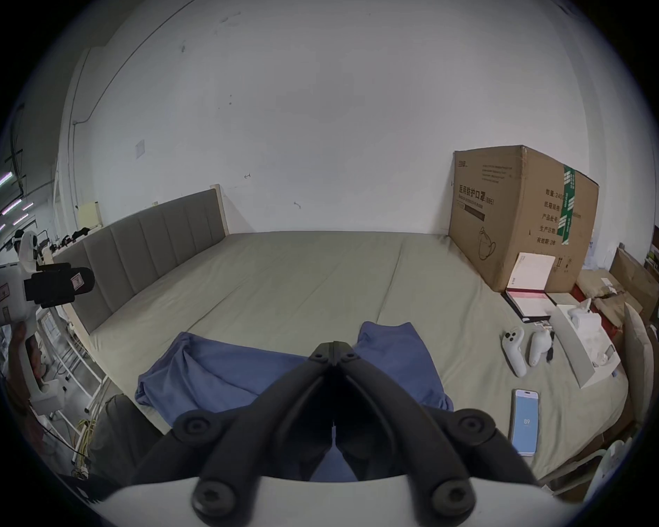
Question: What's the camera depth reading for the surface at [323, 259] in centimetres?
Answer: 82.6 cm.

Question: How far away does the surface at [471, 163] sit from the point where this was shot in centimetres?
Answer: 67.8 cm.

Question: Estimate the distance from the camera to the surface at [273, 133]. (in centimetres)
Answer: 99.7 cm.

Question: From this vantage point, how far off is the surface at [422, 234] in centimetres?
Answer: 108.0 cm.

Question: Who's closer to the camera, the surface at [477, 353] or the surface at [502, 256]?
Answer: The surface at [477, 353].

